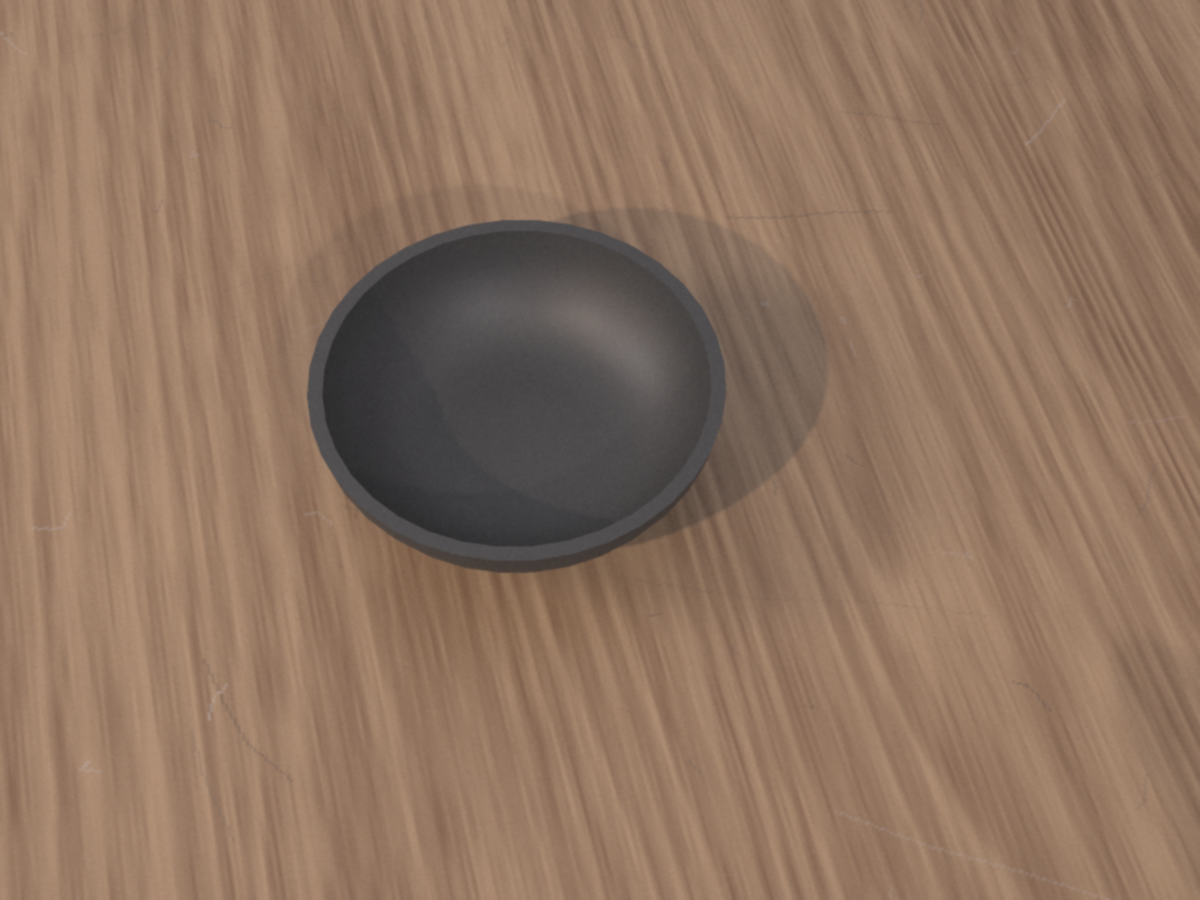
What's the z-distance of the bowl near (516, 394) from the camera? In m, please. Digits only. 0.391
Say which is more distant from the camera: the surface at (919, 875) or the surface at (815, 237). surface at (815, 237)
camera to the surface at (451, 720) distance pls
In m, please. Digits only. 0.354
